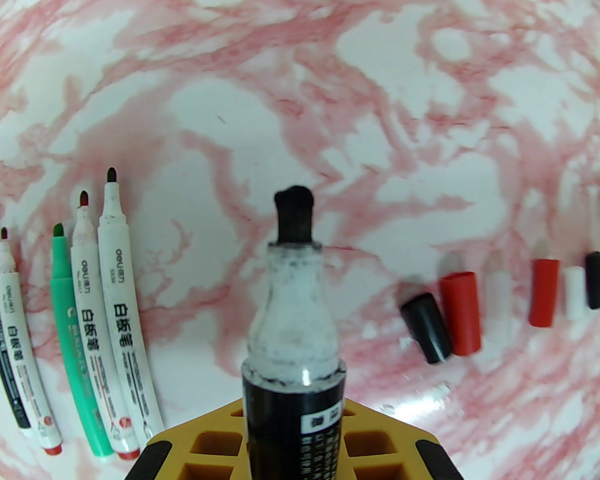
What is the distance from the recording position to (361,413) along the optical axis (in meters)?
0.076

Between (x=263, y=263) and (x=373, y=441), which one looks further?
(x=263, y=263)

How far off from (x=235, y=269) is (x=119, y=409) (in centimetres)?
8.5

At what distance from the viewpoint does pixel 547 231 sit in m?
0.156

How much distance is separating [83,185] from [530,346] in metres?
0.258

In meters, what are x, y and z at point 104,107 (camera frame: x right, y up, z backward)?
(-0.099, 0.068, -0.137)

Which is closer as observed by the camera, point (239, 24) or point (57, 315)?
point (57, 315)

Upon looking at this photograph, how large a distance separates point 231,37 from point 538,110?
19.3 centimetres

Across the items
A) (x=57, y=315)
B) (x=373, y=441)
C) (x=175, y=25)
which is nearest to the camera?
(x=373, y=441)

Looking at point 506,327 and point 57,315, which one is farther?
point 506,327

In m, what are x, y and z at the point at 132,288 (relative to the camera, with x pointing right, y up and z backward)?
(-0.071, -0.020, -0.128)

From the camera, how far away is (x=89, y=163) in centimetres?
13.6

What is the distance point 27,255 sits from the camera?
0.427 ft

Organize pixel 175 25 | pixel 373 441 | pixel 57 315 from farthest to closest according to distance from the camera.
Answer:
1. pixel 175 25
2. pixel 57 315
3. pixel 373 441

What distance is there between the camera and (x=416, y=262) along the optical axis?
14.7 cm

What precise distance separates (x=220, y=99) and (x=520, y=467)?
303mm

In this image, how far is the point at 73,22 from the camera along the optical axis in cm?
13.7

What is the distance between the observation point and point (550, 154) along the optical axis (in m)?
0.159

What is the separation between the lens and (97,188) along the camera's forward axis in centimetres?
13.6

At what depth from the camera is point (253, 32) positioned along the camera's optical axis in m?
0.146

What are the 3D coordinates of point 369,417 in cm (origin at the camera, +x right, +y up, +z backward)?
(1.8, -4.4, -7.4)

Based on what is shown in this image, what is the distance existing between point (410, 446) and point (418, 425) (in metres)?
0.103

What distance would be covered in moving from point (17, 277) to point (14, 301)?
0.013 metres
